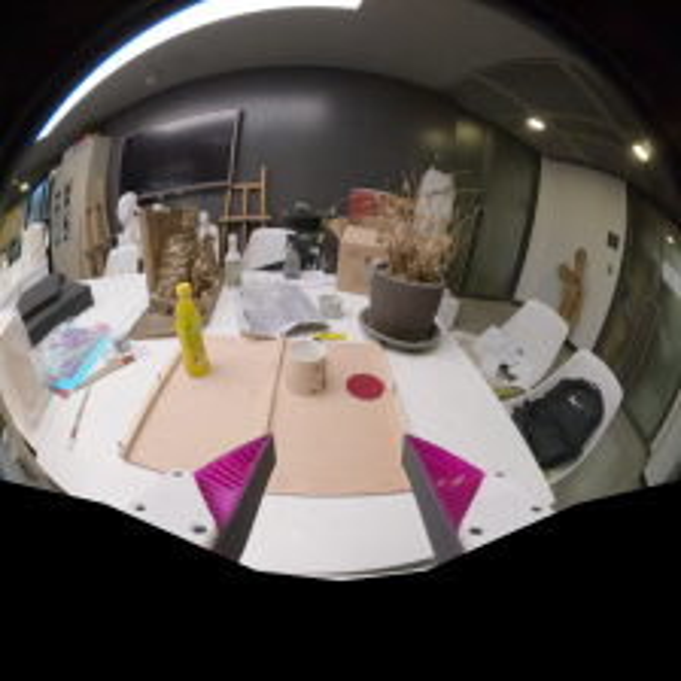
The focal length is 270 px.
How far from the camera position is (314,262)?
2101 mm

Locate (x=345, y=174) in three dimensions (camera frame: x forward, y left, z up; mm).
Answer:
(2307, -41, 1657)

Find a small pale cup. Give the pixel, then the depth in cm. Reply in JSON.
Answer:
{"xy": [305, 366], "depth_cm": 53.2}

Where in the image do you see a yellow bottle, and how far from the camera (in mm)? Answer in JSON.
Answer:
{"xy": [190, 329], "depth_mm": 507}

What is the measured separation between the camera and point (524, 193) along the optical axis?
2.691 metres

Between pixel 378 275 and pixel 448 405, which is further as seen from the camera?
pixel 378 275

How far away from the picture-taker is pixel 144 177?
5.835 feet

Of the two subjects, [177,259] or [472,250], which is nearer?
[177,259]

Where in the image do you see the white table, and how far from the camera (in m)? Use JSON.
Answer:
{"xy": [335, 524], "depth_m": 0.336}

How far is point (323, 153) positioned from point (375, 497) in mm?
2760

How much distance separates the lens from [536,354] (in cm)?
117.4

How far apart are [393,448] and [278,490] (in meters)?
0.229

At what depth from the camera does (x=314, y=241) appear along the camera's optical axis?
2166 mm

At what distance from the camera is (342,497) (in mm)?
381

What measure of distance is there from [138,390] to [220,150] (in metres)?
2.490

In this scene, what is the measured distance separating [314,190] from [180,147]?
1.555m

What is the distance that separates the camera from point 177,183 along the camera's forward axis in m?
1.945

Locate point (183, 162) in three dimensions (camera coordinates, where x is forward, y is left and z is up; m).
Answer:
(1.835, 1.574, 1.774)

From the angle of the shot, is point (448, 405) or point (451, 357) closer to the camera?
point (448, 405)

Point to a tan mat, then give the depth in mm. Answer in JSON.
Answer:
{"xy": [214, 402], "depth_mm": 515}

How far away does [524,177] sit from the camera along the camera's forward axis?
8.391ft
